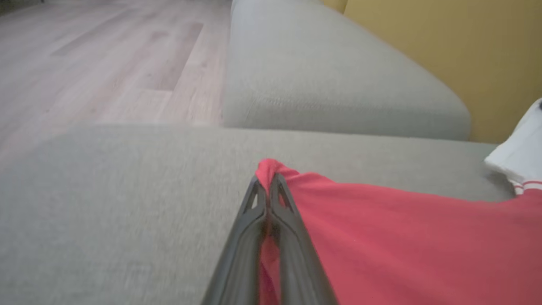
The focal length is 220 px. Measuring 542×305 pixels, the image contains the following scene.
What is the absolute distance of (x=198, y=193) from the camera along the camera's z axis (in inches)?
6.94

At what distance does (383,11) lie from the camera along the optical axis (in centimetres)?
90.7

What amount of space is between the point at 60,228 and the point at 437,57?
2.899 ft

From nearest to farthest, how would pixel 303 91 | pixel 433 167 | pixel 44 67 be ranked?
pixel 433 167, pixel 303 91, pixel 44 67

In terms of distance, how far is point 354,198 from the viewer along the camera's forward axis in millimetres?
177

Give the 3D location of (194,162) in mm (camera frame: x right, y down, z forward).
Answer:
(-73, 10, 206)

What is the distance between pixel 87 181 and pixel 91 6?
2.65m

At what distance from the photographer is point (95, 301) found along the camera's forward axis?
112mm

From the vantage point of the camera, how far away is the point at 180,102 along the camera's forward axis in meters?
0.94

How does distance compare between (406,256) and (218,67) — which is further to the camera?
(218,67)

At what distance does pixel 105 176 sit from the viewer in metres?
0.18

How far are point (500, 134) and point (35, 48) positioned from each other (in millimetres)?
2054

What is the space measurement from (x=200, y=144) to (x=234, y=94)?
0.25 metres

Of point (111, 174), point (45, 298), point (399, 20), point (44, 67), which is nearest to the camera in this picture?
point (45, 298)

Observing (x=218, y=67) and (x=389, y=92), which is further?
(x=218, y=67)

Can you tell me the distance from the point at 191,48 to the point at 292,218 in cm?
162.0

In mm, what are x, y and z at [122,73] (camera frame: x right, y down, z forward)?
(-736, -395, 1064)

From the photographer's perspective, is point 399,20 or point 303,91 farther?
point 399,20

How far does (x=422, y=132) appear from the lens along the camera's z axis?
1.498 feet

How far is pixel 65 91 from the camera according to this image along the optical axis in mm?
886

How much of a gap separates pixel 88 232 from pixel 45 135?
834 mm

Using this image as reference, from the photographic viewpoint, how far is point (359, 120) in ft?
1.39

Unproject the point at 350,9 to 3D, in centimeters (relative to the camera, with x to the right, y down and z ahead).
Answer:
(42.2, -76.6, 118.2)
